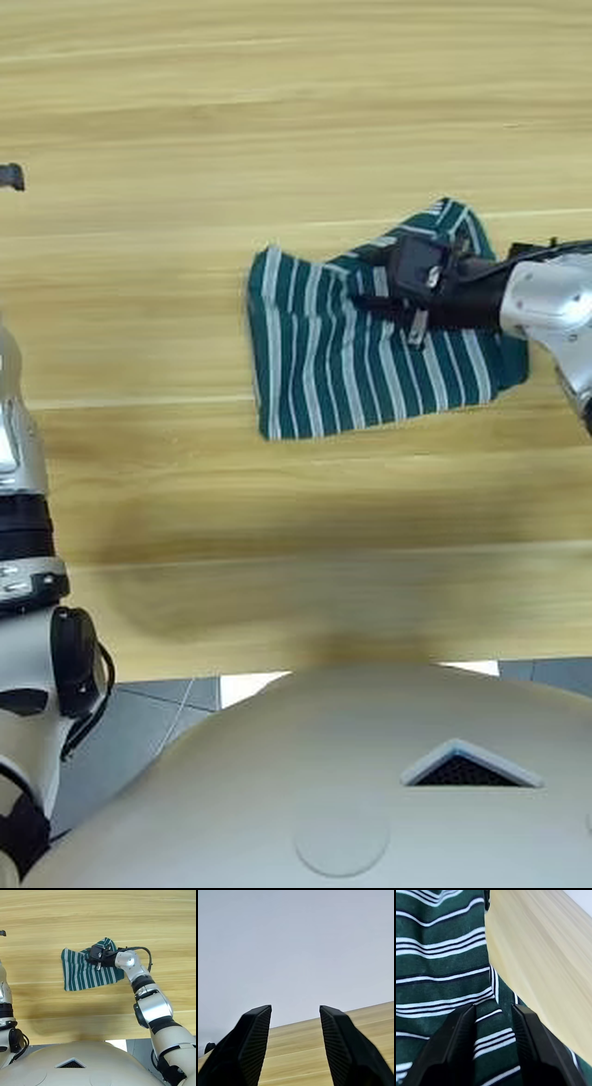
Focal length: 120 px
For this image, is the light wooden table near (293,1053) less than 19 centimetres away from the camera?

no

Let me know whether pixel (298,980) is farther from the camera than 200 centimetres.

no

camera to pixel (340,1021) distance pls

about 6.7 centimetres

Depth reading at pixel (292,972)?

about 69.3 centimetres

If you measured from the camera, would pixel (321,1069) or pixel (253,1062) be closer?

pixel (253,1062)

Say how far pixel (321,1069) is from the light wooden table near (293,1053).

about 13.5 centimetres

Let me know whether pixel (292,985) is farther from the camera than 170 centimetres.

no

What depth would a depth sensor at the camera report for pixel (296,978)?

about 69.6 centimetres

